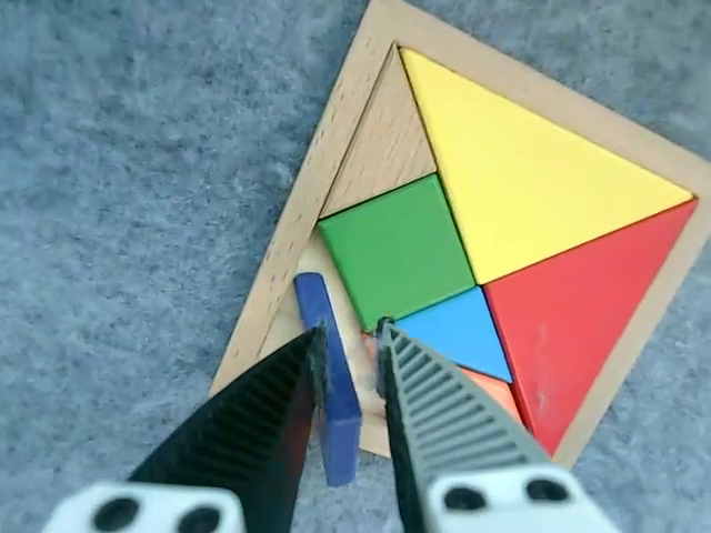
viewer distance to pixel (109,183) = 13.6 cm
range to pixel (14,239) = 13.7 cm
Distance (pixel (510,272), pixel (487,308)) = 1.2 cm
